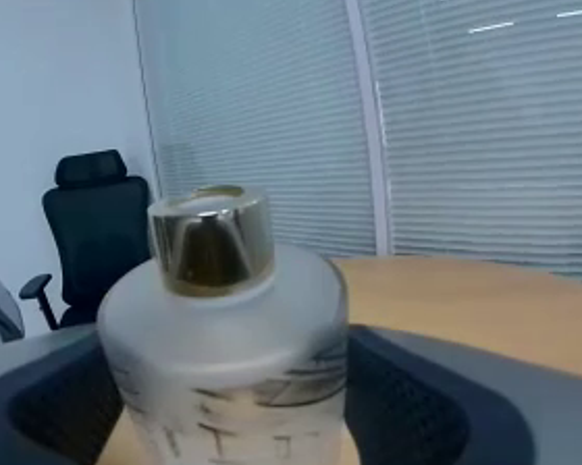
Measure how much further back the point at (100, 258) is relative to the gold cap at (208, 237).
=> roughly 4.2 ft
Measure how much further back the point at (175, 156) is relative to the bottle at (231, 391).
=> roughly 4.1 ft
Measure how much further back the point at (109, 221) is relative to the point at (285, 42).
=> roughly 1.6 ft
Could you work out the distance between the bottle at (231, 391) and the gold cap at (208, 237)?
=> roughly 0.1 ft
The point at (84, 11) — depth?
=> roughly 3.8 ft
